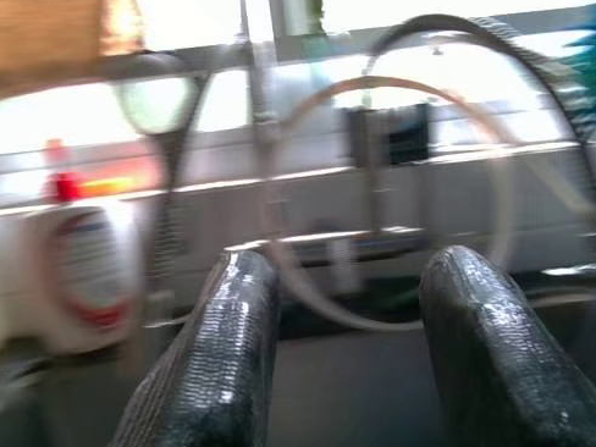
Input: quick q: the spot at pixel (382, 313) under 0.2 meters from the cam? (yes/no)
Output: No.
Input: quick q: the spot at pixel (393, 309) under 0.8 meters from the cam? (yes/no)
Output: Yes.
Input: quick q: the spot at pixel (585, 310) under 0.9 meters from the cam? (yes/no)
Output: Yes.
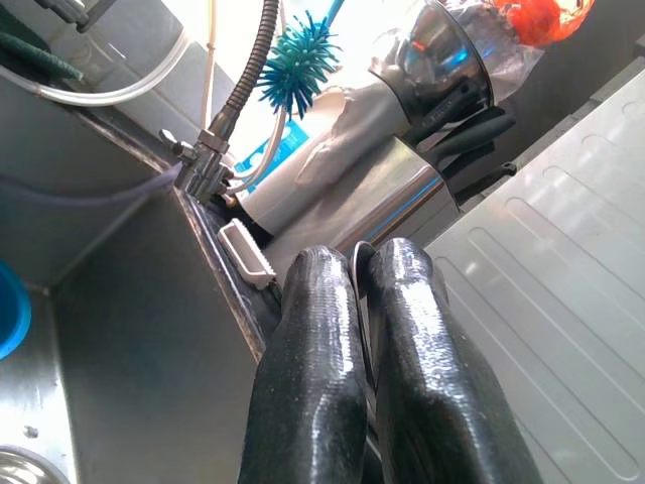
Input: quick q: the spot at pixel (577, 275) under 0.2 meters from the cam? (yes/no)
Output: No.
Input: quick q: the spot at pixel (245, 15) under 0.3 meters from the cam? (yes/no)
Output: No.
Input: quick q: the spot at pixel (576, 120) under 0.4 meters from the cam? (yes/no)
Output: No.
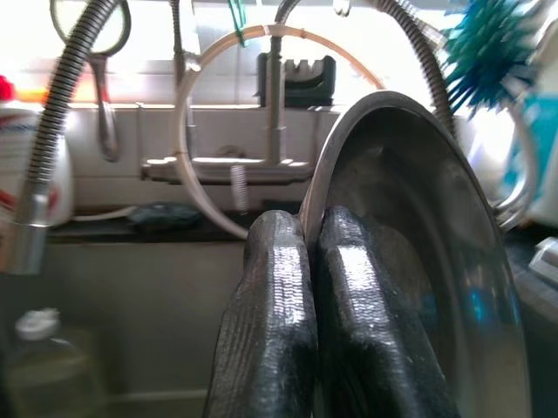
Input: quick q: the spot at pixel (121, 133) under 0.86 meters from the cam? (yes/no)
Output: Yes.
Input: quick q: the spot at pixel (306, 221) under 0.06 meters from the cam? (yes/no)
Output: No.
Input: quick q: the spot at pixel (314, 312) under 0.04 meters from the cam? (yes/no)
Output: No.
